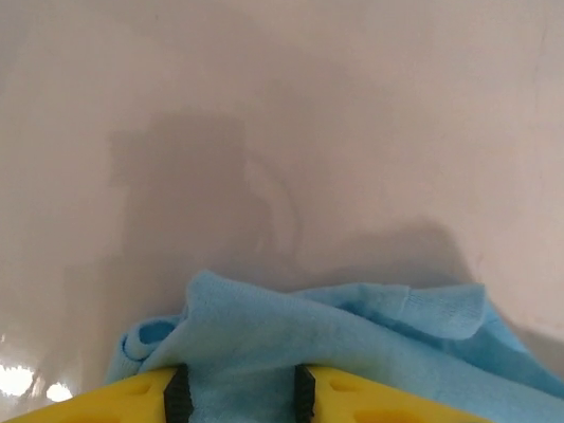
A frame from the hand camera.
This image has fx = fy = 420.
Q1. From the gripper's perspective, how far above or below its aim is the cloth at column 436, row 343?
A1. Up 8 millimeters.

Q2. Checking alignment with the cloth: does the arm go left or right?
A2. Right.

